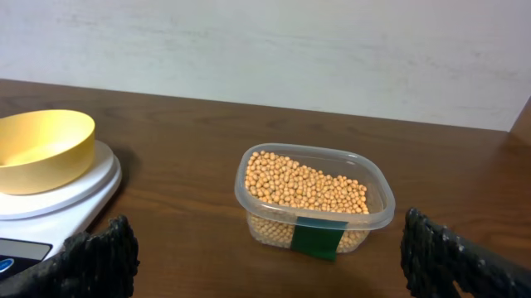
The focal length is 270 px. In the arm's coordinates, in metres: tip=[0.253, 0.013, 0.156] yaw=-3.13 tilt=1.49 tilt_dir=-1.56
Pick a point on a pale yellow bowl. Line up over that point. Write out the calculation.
Pale yellow bowl: pixel (46, 136)
Spot straight below the gripper: below the picture
Gap right in the picture ~ -0.261 m
Gap up in the picture ~ 0.224 m
Picture right, in the arm's axes = (cos(yaw), sin(yaw)) = (cos(-3.13), sin(-3.13)) = (-1.000, -0.012)
Picture up, in the arm's axes = (-sin(yaw), cos(yaw)) = (0.012, -1.000)
Move = gap right * picture right + gap up * picture up = -0.261 * (-1.000, -0.012) + 0.224 * (0.012, -1.000) = (0.264, -0.221) m
New position = tip + move = (0.253, 0.013) + (0.264, -0.221) = (0.517, -0.208) m
Distance to move = sqrt(0.264**2 + (-0.221)**2) = 0.344 m
Lined up before the move (within 0.02 m)? 0.344 >= 0.02, so no
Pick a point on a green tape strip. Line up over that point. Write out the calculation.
Green tape strip: pixel (316, 240)
Spot straight below the gripper: below the picture
Gap right in the picture ~ 0.063 m
Gap up in the picture ~ 0.123 m
Picture right, in the arm's axes = (cos(yaw), sin(yaw)) = (cos(-3.13), sin(-3.13)) = (-1.000, -0.012)
Picture up, in the arm's axes = (-sin(yaw), cos(yaw)) = (0.012, -1.000)
Move = gap right * picture right + gap up * picture up = 0.063 * (-1.000, -0.012) + 0.123 * (0.012, -1.000) = (-0.062, -0.124) m
New position = tip + move = (0.253, 0.013) + (-0.062, -0.124) = (0.191, -0.111) m
Distance to move = sqrt((-0.062)**2 + (-0.124)**2) = 0.139 m
Lined up before the move (within 0.02 m)? 0.139 >= 0.02, so no
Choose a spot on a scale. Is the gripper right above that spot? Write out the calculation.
Scale: pixel (48, 215)
Spot straight below the gripper: below the picture
Gap right in the picture ~ -0.209 m
Gap up in the picture ~ 0.134 m
Picture right, in the arm's axes = (cos(yaw), sin(yaw)) = (cos(-3.13), sin(-3.13)) = (-1.000, -0.012)
Picture up, in the arm's axes = (-sin(yaw), cos(yaw)) = (0.012, -1.000)
Move = gap right * picture right + gap up * picture up = -0.209 * (-1.000, -0.012) + 0.134 * (0.012, -1.000) = (0.211, -0.131) m
New position = tip + move = (0.253, 0.013) + (0.211, -0.131) = (0.464, -0.118) m
Distance to move = sqrt(0.211**2 + (-0.131)**2) = 0.248 m
Lined up (within 0.02 m)? 0.248 >= 0.02, so no
